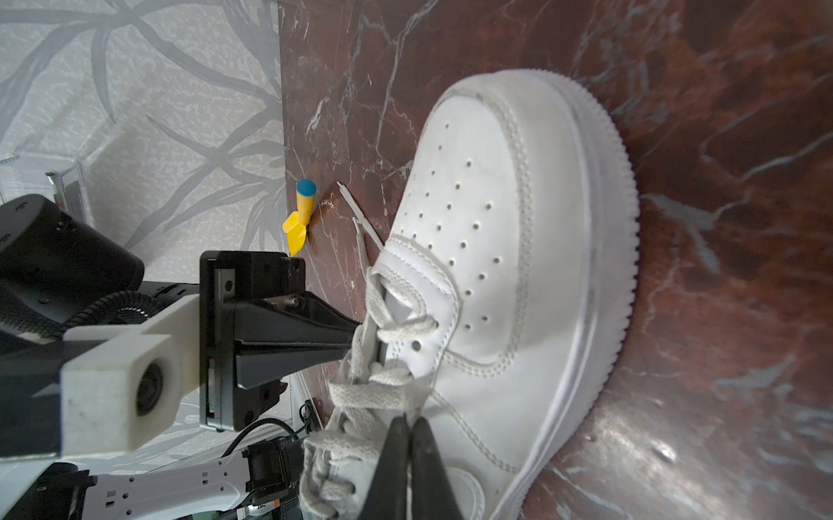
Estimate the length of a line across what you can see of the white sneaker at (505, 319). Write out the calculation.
Physical size ≈ 10.3 cm
Edges: (370, 270), (615, 359)
Apparent size = √((615 - 370)² + (359 - 270)²) = 261 px
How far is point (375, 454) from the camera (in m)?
0.117
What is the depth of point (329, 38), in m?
0.336
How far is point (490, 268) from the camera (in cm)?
10.2
